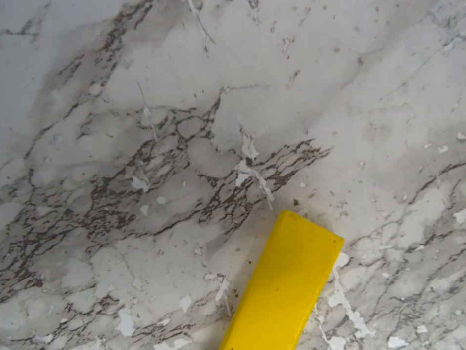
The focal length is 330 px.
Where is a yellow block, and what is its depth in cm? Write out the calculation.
Pixel: (302, 247)
Endpoints: (239, 304), (301, 332)
Size in pixels = √((301 - 239)² + (332 - 304)²) = 68 px
Actual size ≈ 3.0 cm
Distance = focal length × actual size / size in pixels = 330 × 3.0 / 68 = 14.6 cm
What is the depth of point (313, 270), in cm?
14.7
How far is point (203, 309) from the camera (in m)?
0.166
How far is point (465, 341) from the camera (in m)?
0.166
